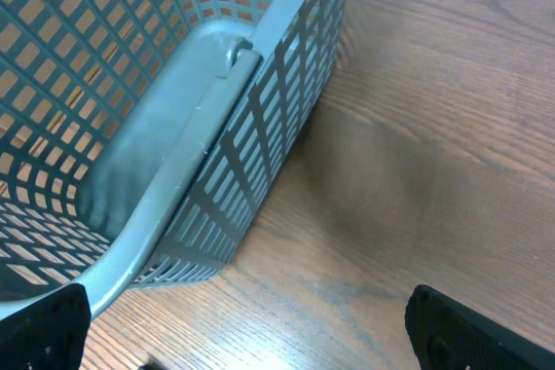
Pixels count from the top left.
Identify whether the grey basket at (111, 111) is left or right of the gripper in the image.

Left.

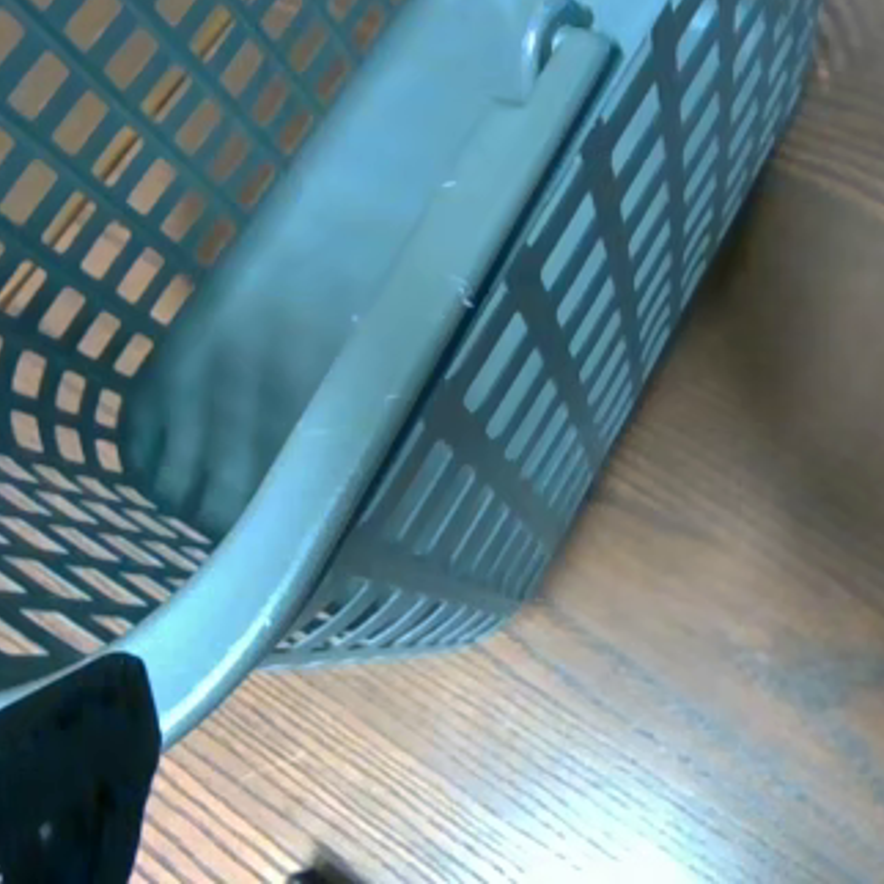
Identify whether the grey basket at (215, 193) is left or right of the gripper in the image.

Left.

